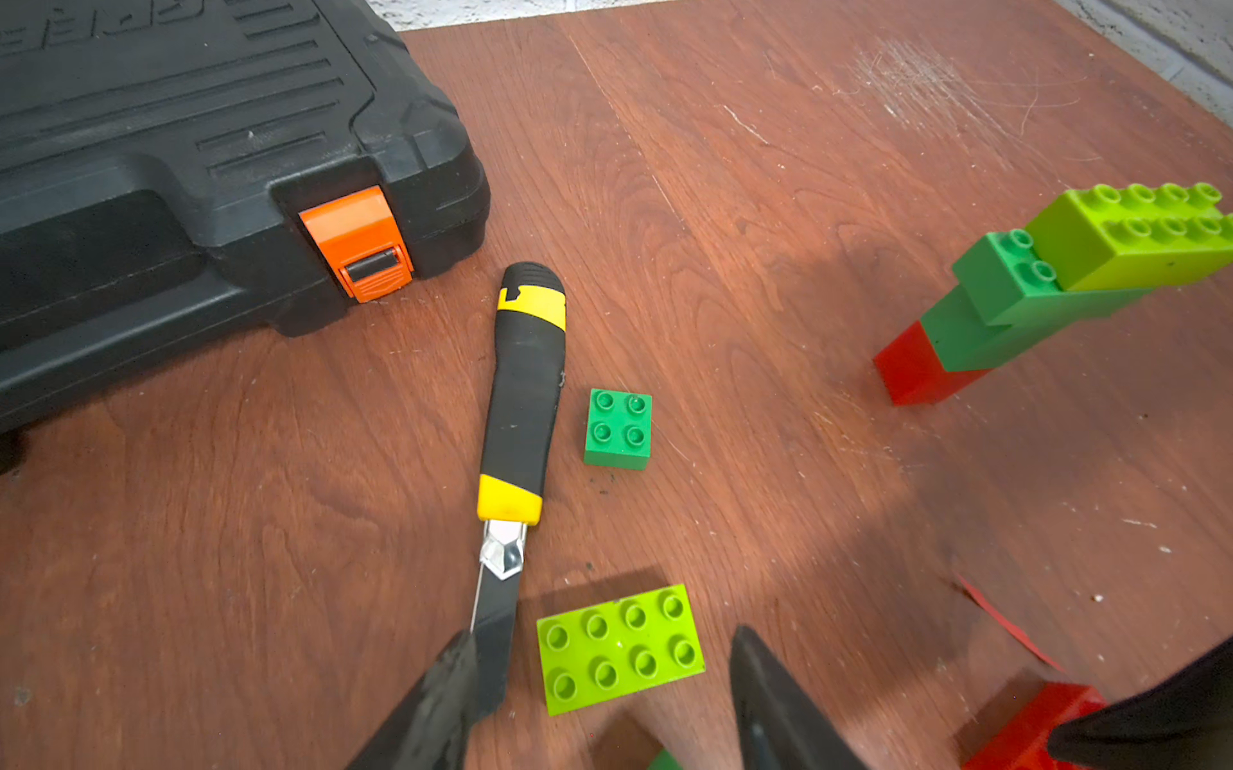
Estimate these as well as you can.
What's the range from the camera to the lime oblong brick @ (x=618, y=648), in centimeters? Tell me briefly. About 17.0 cm from the camera.
I need the length of the lime oblong brick @ (x=618, y=648). (Unit: centimeters) Answer in a sentence. It measures roughly 6.3 cm.
